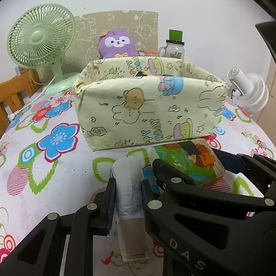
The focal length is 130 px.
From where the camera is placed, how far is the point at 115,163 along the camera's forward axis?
0.418ft

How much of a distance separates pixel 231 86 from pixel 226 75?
4.18 inches

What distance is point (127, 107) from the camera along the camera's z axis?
5.23 inches

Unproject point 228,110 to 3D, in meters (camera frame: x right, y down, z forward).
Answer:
(0.244, -0.079, 0.285)

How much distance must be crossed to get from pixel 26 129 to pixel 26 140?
46mm

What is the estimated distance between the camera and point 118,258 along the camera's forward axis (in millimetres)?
84

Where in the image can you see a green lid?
(175, 35)

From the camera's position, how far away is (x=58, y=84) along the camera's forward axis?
0.364 metres

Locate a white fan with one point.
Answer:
[251, 93]

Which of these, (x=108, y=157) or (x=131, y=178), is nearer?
(x=131, y=178)

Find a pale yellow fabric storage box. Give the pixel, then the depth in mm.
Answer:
[147, 110], 139 mm

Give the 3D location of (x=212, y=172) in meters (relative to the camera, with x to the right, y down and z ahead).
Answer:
(0.075, 0.033, 0.113)

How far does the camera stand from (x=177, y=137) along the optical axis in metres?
0.183

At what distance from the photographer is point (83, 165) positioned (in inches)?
6.40

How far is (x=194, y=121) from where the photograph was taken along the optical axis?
0.168m

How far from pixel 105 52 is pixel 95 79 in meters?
0.270

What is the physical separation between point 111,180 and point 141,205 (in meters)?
0.034

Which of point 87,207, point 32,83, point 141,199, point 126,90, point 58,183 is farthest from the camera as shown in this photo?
point 32,83

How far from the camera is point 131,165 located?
121 mm

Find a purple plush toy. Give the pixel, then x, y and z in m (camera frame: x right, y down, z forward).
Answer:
[117,43], at (-0.065, -0.342, 0.375)

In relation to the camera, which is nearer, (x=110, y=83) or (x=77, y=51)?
(x=110, y=83)

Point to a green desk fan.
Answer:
(40, 40)

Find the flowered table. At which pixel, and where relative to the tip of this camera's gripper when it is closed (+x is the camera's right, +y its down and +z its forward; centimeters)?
[40,191], offset (-11.9, 2.4, 0.1)
